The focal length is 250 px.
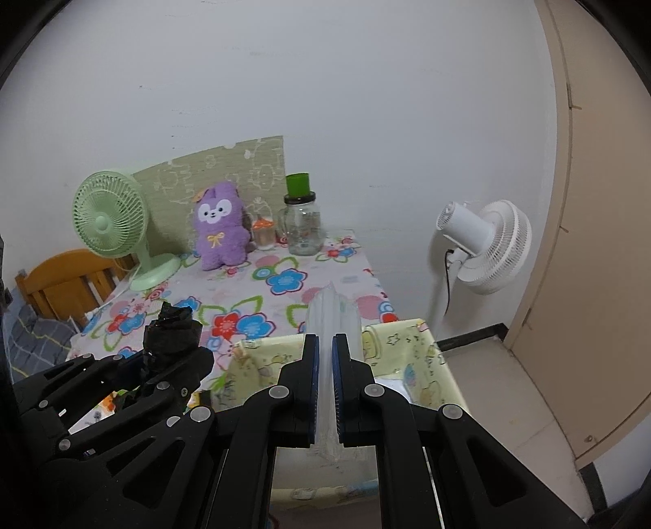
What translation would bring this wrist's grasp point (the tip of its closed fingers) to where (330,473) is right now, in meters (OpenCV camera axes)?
(0.006, 0.158, 0.066)

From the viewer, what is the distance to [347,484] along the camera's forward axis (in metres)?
0.184

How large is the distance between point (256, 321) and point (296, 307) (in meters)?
0.072

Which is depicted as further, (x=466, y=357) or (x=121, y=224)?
(x=466, y=357)

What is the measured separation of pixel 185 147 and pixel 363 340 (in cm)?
65.3

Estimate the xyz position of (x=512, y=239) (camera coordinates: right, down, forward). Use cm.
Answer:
(46.2, -9.8, 48.3)

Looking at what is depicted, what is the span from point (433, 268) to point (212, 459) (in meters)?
0.898

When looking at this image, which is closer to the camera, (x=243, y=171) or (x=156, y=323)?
(x=156, y=323)

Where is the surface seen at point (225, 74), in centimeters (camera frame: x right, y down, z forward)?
(-25.1, -52.2, 44.2)

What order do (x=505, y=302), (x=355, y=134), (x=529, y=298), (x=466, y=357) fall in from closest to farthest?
(x=355, y=134), (x=529, y=298), (x=505, y=302), (x=466, y=357)

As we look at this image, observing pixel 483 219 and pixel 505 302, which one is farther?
pixel 505 302

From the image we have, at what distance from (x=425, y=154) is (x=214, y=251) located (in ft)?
2.081

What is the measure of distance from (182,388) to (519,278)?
1300 mm

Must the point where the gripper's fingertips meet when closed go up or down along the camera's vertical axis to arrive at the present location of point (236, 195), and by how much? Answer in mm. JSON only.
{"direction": "up", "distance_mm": 249}

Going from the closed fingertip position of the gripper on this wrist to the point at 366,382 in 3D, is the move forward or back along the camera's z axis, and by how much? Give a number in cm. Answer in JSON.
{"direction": "back", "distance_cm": 4.4}

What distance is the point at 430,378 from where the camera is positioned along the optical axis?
207mm

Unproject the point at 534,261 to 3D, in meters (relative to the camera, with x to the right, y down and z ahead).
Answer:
(0.984, -0.084, 0.860)

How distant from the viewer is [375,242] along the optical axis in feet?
2.479

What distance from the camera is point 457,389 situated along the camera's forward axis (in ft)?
0.559

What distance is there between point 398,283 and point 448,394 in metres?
0.699

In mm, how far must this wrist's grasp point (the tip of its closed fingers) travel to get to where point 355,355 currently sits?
19

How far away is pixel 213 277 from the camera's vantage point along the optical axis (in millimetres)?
547

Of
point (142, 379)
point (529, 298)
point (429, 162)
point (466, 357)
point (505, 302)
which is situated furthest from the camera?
point (466, 357)

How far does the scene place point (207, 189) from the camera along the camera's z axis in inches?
23.02

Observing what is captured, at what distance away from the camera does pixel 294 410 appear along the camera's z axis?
0.238 ft

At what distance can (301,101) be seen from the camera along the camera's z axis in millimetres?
519

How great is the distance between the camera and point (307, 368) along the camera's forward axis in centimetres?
9.2
